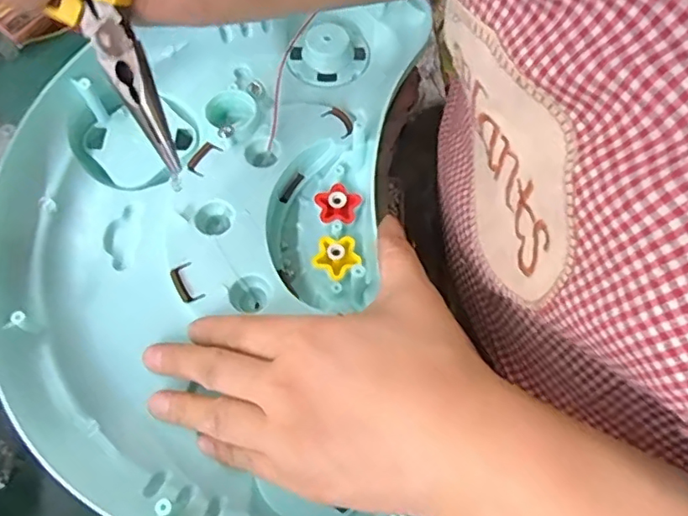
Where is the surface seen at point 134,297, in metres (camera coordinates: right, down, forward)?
(-0.109, 0.020, 0.294)

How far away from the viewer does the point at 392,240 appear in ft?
0.854

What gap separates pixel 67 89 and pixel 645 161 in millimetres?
300

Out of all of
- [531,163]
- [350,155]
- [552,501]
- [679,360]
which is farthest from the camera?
[350,155]

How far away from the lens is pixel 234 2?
24.8cm

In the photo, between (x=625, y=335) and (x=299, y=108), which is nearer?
(x=625, y=335)

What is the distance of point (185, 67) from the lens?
1.167 ft

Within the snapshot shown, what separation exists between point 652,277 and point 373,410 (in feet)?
0.328

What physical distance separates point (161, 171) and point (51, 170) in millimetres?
58

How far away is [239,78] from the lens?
0.365 meters

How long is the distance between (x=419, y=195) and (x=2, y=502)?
0.967 ft

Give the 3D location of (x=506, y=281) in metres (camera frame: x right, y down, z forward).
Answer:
(0.068, 0.010, 0.238)

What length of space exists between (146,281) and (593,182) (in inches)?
8.77

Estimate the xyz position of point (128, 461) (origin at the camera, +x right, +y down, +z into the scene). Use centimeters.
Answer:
(-9.4, 8.9, 24.7)

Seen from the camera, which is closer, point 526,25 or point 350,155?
point 526,25

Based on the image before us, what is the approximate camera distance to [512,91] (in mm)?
198

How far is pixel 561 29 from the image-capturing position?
173 millimetres

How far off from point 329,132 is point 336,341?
0.157 m

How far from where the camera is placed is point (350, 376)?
21.2 centimetres

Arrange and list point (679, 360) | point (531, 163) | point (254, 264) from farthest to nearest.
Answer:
point (254, 264)
point (531, 163)
point (679, 360)

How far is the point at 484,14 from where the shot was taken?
201 mm

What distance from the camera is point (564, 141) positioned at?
0.188 metres

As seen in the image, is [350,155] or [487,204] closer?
[487,204]
